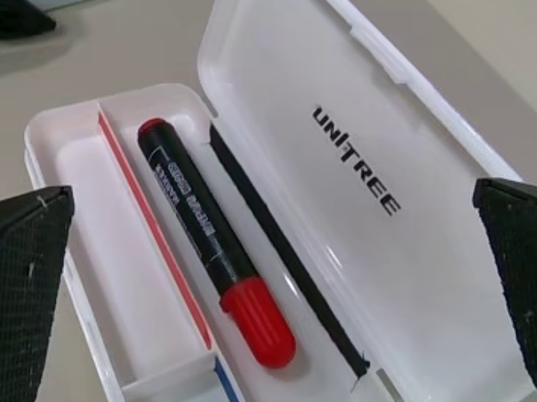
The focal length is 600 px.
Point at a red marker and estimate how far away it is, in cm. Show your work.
Position in the image: (244, 296)
Opposite edges: (199, 253), (234, 232)
Apparent span = √((234 - 199)² + (253 - 232)²) = 41 px
Actual span ≈ 1.6 cm
Depth = focal length · actual span / apparent span = 600 · 1.6 / 41 = 23.4 cm
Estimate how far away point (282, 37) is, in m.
0.247
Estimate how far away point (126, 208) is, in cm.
26.8
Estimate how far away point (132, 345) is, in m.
0.225
